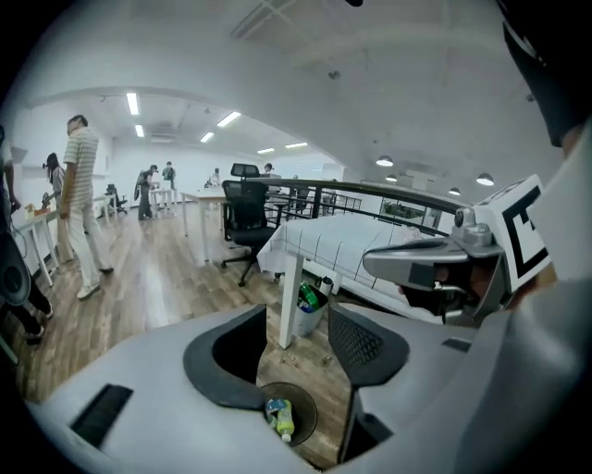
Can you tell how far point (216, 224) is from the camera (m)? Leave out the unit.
2.965
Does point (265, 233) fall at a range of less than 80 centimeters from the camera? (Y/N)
N
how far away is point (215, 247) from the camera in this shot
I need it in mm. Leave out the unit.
1865
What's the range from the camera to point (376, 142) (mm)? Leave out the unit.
4151
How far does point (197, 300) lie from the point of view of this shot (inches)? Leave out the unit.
37.1
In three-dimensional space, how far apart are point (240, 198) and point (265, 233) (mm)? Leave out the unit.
576
